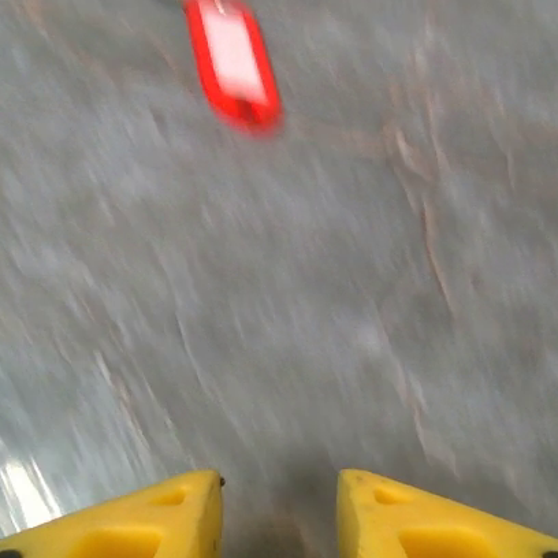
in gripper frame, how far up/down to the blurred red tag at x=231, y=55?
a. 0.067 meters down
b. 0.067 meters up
b.
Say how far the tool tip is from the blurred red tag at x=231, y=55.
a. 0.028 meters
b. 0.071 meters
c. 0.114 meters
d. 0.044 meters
c.
